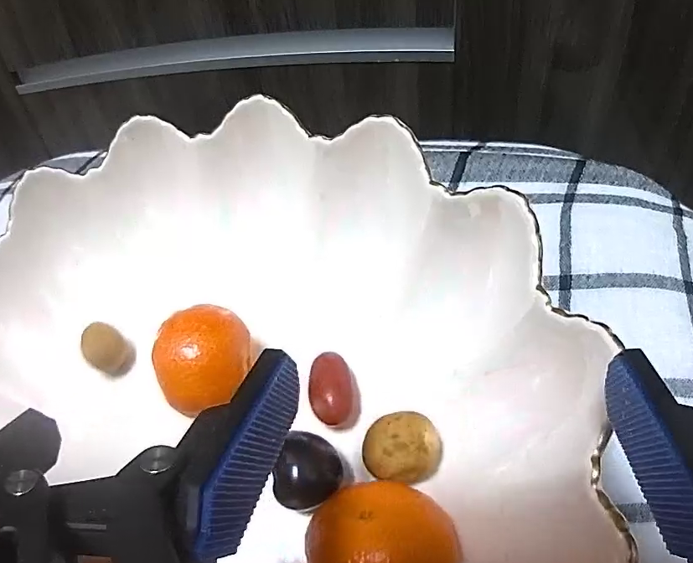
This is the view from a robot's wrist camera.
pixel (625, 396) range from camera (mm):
95
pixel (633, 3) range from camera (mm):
385
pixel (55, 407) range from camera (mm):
214
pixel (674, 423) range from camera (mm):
77
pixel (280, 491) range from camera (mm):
169
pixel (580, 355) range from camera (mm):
138
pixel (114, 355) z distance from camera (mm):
218
